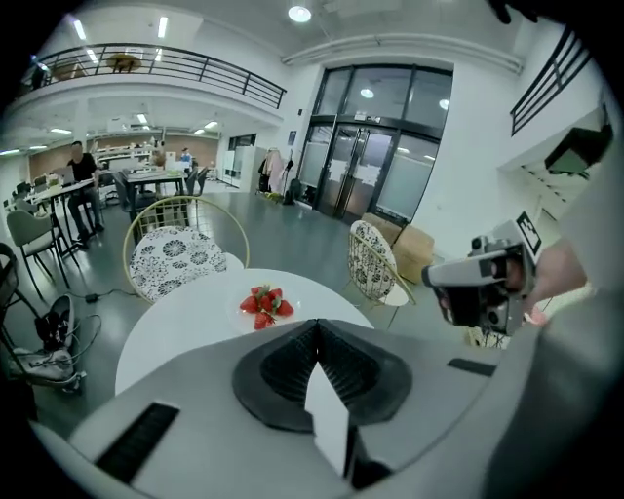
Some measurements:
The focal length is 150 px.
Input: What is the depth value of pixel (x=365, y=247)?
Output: ~63.6 cm.
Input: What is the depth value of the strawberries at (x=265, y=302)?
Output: ~27.1 cm.
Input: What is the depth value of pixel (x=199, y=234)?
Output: ~62.6 cm.
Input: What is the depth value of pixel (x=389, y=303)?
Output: ~68.8 cm.
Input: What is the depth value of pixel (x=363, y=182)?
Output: ~330.1 cm.
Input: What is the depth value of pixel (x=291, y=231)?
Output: ~259.8 cm.
